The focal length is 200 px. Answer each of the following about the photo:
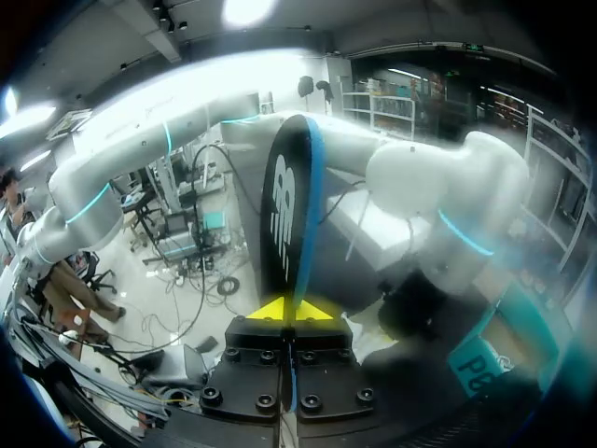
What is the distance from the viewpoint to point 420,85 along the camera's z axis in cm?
211.2

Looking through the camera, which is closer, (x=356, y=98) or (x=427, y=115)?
(x=427, y=115)

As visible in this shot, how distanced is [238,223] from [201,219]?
1.487 ft

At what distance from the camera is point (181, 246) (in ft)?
5.753

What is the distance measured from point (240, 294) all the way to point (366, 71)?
5.667m

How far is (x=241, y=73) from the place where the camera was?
10.619 ft

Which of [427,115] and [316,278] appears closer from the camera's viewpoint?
[316,278]

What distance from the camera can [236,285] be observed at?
1583 millimetres

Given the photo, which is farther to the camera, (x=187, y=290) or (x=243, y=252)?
(x=243, y=252)

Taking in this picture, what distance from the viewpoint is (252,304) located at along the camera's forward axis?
141.7 centimetres

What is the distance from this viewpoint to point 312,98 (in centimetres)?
406.5

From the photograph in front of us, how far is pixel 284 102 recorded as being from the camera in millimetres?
3930

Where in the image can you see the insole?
(284, 210)

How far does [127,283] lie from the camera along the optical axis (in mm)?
1603

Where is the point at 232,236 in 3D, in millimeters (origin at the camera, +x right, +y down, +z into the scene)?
(-642, 111, 2048)

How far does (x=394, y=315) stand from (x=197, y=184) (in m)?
3.197

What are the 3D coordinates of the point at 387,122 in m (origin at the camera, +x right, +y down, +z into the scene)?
(1.908, -2.080, 3.240)

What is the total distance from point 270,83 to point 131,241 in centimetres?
418.5
